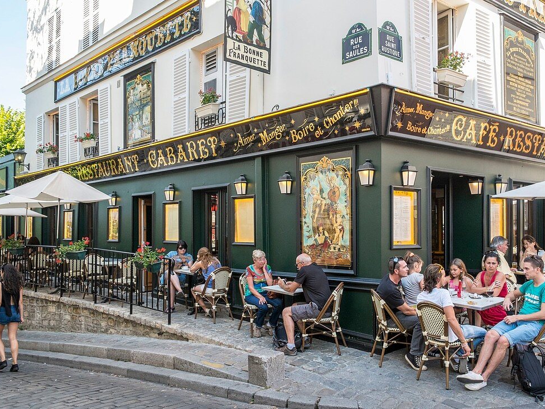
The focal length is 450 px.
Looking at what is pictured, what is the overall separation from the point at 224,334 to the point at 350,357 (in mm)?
2078

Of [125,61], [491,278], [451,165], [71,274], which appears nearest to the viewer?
[491,278]

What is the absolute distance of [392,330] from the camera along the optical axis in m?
5.77

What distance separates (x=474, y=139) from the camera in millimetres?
7756

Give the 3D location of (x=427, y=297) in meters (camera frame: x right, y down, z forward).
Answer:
(1.83, 1.09, 5.23)

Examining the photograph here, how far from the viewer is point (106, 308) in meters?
8.64

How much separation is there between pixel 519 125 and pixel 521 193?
1.61 metres

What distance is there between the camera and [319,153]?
731 cm

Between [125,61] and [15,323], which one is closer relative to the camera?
[15,323]

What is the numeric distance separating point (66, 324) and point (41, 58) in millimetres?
11528

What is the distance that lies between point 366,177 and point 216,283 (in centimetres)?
331

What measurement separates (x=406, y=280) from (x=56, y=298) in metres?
7.60

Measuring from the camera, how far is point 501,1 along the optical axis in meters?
8.50

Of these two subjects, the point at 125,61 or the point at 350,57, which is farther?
the point at 125,61

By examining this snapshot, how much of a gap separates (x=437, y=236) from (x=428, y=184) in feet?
7.89

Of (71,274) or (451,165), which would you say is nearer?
(451,165)

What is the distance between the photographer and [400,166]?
265 inches

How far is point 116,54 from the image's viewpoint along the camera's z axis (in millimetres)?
12428

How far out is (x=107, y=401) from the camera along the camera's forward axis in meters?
5.14

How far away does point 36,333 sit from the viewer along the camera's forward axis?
9298 millimetres

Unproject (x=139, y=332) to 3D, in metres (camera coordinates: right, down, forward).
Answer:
(-2.37, 2.28, 8.02)

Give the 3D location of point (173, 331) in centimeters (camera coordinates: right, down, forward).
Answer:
(-162, 207, 736)

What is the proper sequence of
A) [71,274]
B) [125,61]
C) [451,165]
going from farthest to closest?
[125,61], [71,274], [451,165]
